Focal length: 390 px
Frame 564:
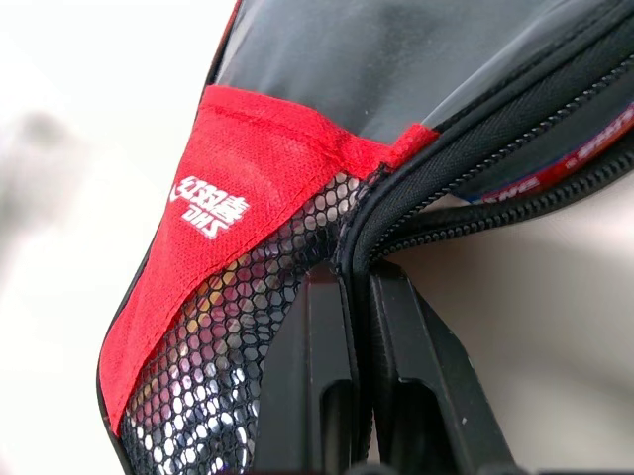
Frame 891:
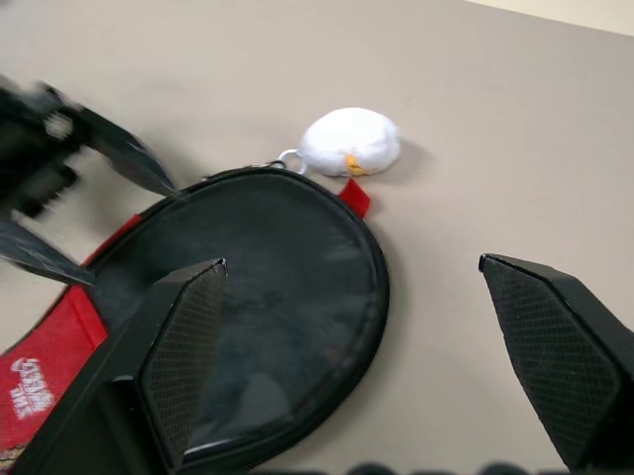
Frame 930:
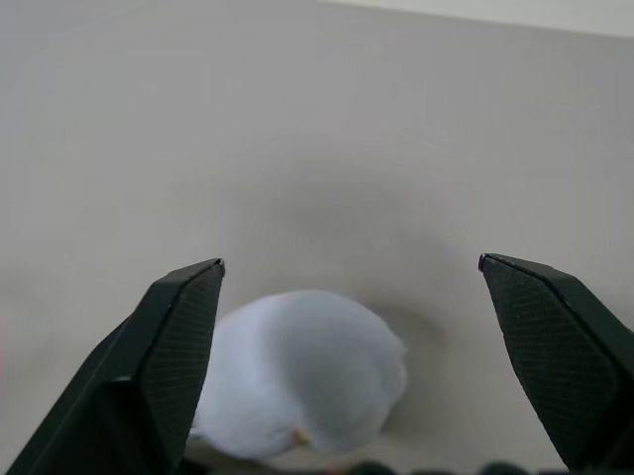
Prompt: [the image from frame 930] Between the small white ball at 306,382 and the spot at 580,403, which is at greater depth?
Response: the small white ball at 306,382

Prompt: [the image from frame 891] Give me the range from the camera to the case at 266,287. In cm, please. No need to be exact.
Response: about 22 cm

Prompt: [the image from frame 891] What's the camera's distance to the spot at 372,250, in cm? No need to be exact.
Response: about 23 cm

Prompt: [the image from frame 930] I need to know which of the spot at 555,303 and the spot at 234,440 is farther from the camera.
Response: the spot at 234,440

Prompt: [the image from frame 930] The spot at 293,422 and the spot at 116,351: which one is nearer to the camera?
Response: the spot at 116,351

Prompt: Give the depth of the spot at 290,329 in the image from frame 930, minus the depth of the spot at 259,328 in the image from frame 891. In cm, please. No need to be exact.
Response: -9 cm

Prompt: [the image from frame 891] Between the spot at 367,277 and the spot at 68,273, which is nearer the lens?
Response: the spot at 68,273

